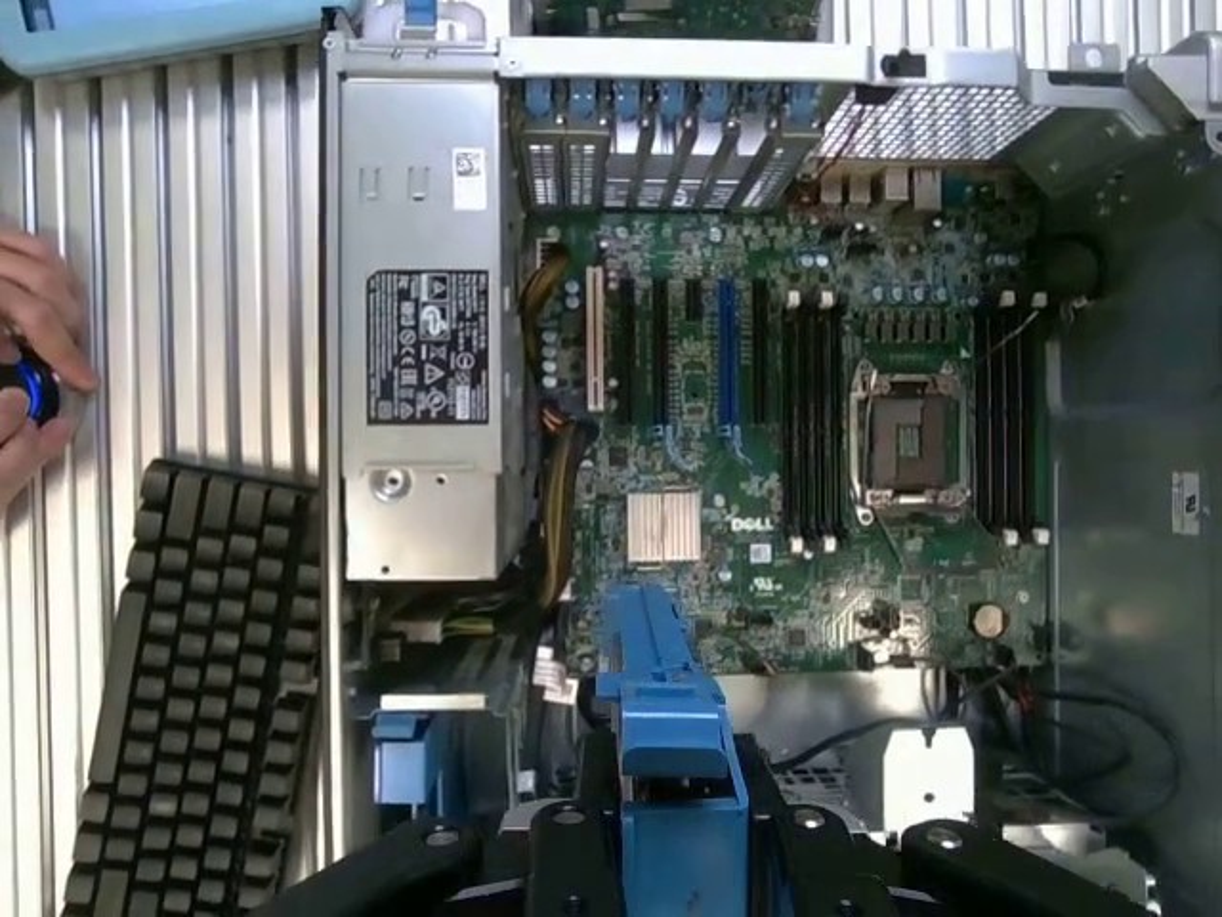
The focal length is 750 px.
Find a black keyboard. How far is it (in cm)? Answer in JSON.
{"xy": [199, 698], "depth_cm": 44.6}
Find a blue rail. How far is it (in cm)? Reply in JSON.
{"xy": [415, 761], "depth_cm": 32.3}
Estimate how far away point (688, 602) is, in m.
0.466
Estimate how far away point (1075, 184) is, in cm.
41.4
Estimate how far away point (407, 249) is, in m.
0.312
